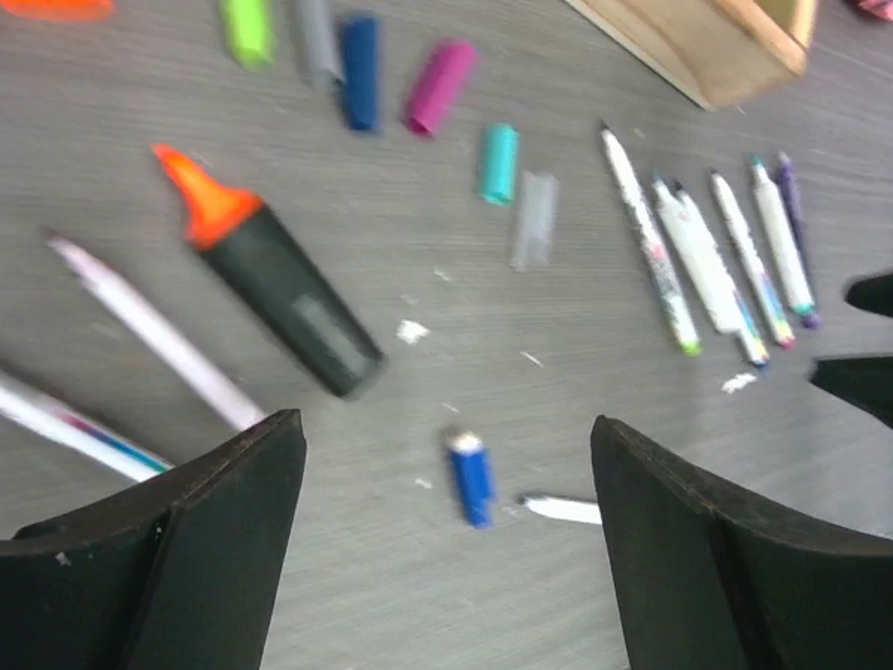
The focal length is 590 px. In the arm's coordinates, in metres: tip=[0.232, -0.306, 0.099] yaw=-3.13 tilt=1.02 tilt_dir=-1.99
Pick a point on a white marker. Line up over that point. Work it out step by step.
White marker: at (738, 227)
Spot straight below the gripper: (323, 405)
Error right in the picture ≈ 0.248 m
Error up in the picture ≈ 0.098 m
Picture right, in the arm's axes = (cos(yaw), sin(yaw)) = (cos(-3.13), sin(-3.13)) = (-1.000, -0.012)
Picture up, in the arm's axes = (-sin(yaw), cos(yaw)) = (0.012, -1.000)
Move = error right × picture right + error up × picture up = 0.248 × (-1.000, -0.012) + 0.098 × (0.012, -1.000) = (-0.247, -0.101) m
New position = tip + move = (0.232, -0.306) + (-0.247, -0.101) = (-0.015, -0.407) m
Distance to move = √((-0.247)² + (-0.101)²) = 0.267 m
Lined up before moving (within 0.02 m)? 0.267 ≥ 0.02, so no
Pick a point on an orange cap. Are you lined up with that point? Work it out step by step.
Orange cap: at (218, 208)
Spot straight below the gripper: (323, 405)
Error right in the picture ≈ -0.042 m
Error up in the picture ≈ 0.063 m
Picture right, in the arm's axes = (cos(yaw), sin(yaw)) = (cos(-3.13), sin(-3.13)) = (-1.000, -0.012)
Picture up, in the arm's axes = (-sin(yaw), cos(yaw)) = (0.012, -1.000)
Move = error right × picture right + error up × picture up = -0.042 × (-1.000, -0.012) + 0.063 × (0.012, -1.000) = (0.043, -0.062) m
New position = tip + move = (0.232, -0.306) + (0.043, -0.062) = (0.275, -0.368) m
Distance to move = √(0.043² + (-0.062)²) = 0.075 m
Lined up (within 0.02 m)? 0.075 ≥ 0.02, so no
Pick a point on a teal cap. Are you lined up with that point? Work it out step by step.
Teal cap: at (495, 190)
Spot straight below the gripper: (323, 405)
Error right in the picture ≈ 0.069 m
Error up in the picture ≈ 0.088 m
Picture right, in the arm's axes = (cos(yaw), sin(yaw)) = (cos(-3.13), sin(-3.13)) = (-1.000, -0.012)
Picture up, in the arm's axes = (-sin(yaw), cos(yaw)) = (0.012, -1.000)
Move = error right × picture right + error up × picture up = 0.069 × (-1.000, -0.012) + 0.088 × (0.012, -1.000) = (-0.068, -0.089) m
New position = tip + move = (0.232, -0.306) + (-0.068, -0.089) = (0.164, -0.395) m
Distance to move = √((-0.068)² + (-0.089)²) = 0.112 m
Lined up (within 0.02 m)? 0.112 ≥ 0.02, so no
